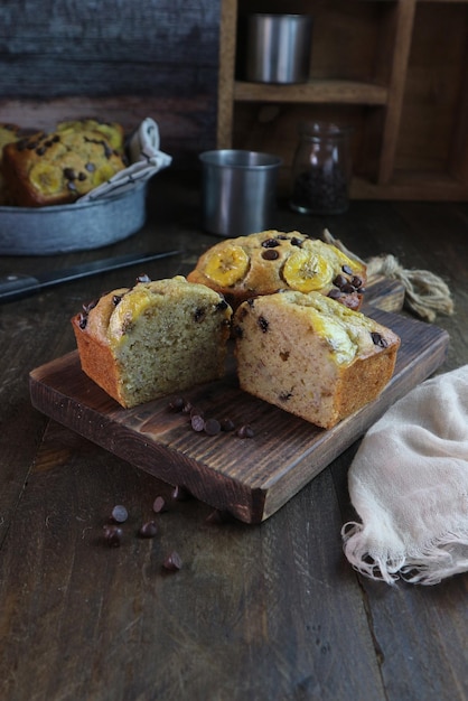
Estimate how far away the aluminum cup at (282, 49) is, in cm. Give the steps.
Edges: (279, 14), (279, 84)
Physical size: about 6.9 cm
Size in pixels = 84 - 14 = 70 px
Focal length: about 1240 px
Depth = focal length * physical size / size in pixels = 1240 * 6.9 / 70 = 122.2 cm
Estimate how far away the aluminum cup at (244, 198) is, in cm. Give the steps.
Edges: (233, 149), (233, 237)
Physical size: about 8.5 cm
Size in pixels = 237 - 149 = 88 px
Depth = focal length * physical size / size in pixels = 1240 * 8.5 / 88 = 119.8 cm
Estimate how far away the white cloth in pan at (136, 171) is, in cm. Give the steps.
Edges: (152, 118), (81, 204)
Physical size: about 10.0 cm
Size in pixels = sqrt((152 - 81)^2 + (204 - 118)^2) = 112 px
Depth = focal length * physical size / size in pixels = 1240 * 10.0 / 112 = 110.7 cm
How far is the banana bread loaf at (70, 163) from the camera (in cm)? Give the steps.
Edges: (1, 173), (124, 159)
Physical size: about 11.1 cm
Size in pixels = sqrt((124 - 1)^2 + (173 - 159)^2) = 124 px
Depth = focal length * physical size / size in pixels = 1240 * 11.1 / 124 = 111.0 cm
